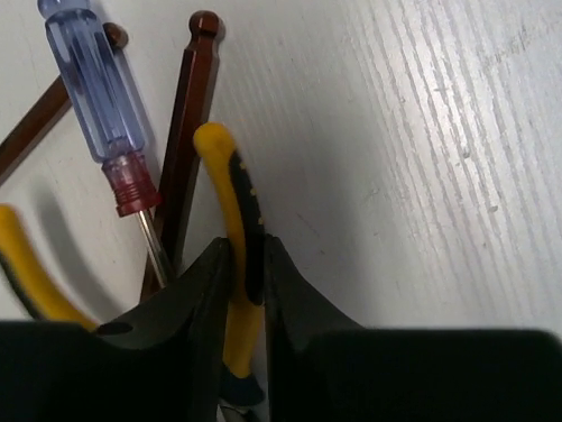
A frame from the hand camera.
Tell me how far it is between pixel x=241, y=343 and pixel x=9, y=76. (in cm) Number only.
12.7

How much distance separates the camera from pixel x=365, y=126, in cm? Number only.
13.5

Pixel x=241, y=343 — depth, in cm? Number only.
14.4

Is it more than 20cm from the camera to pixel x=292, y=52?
no

